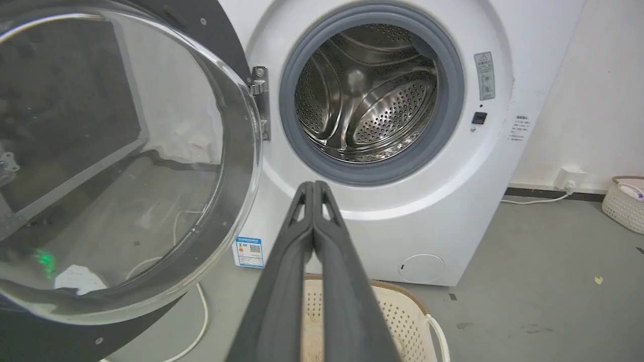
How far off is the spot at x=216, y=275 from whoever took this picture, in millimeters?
680
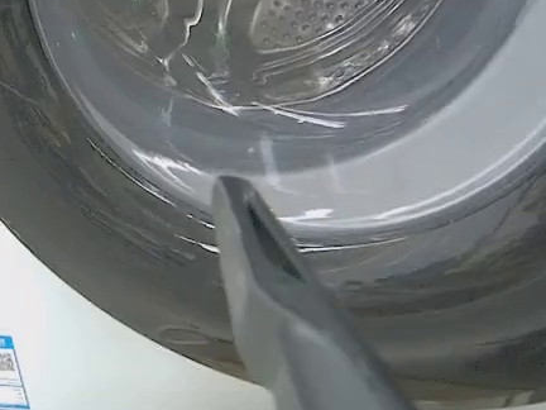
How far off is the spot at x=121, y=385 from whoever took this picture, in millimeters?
586
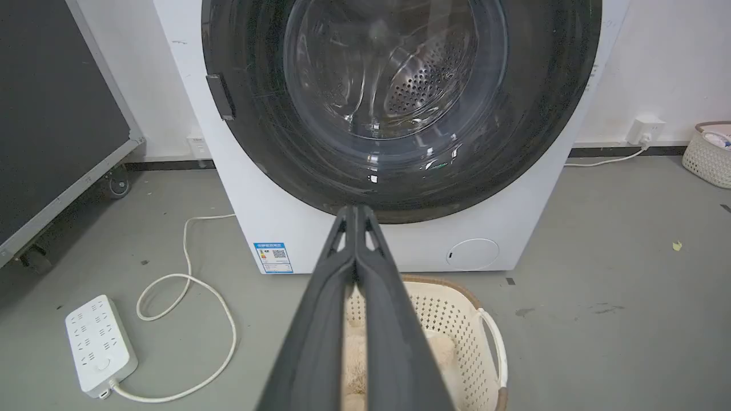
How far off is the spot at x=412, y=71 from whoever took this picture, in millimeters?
422
